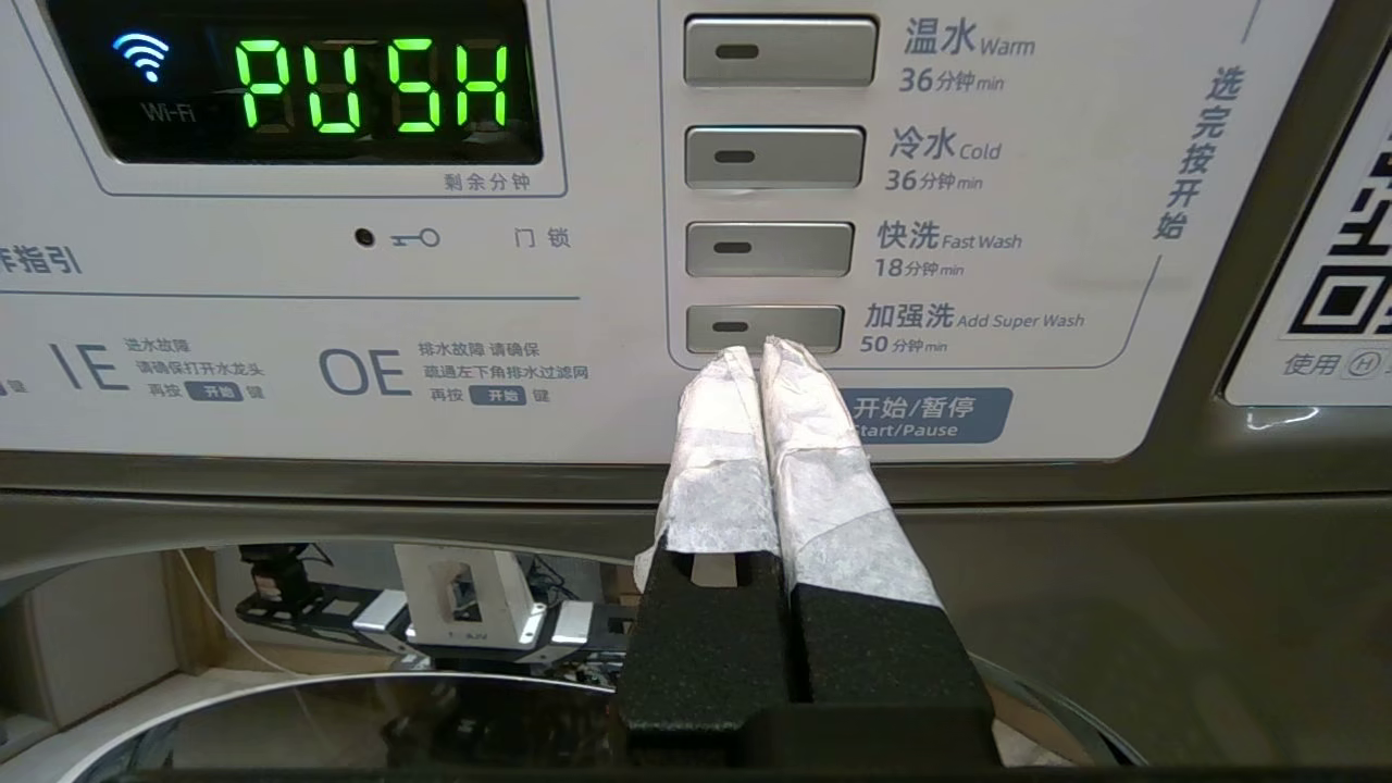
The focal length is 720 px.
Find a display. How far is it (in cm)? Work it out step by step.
Pixel: (224, 83)
Endpoints: (77, 82), (533, 82)
Span in the image = 533 - 77 = 456 px
Physical span ≈ 7.5 cm
Depth = focal length · physical span / span in the image = 720 · 7.5 / 456 = 11.8 cm
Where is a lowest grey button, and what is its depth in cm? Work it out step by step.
Pixel: (722, 324)
Endpoints: (687, 329), (841, 329)
Span in the image = 841 - 687 = 154 px
Physical span ≈ 3.0 cm
Depth = focal length · physical span / span in the image = 720 · 3.0 / 154 = 14.0 cm
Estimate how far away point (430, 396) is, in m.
0.15
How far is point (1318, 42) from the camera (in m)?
0.11
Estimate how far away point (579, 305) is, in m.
0.14
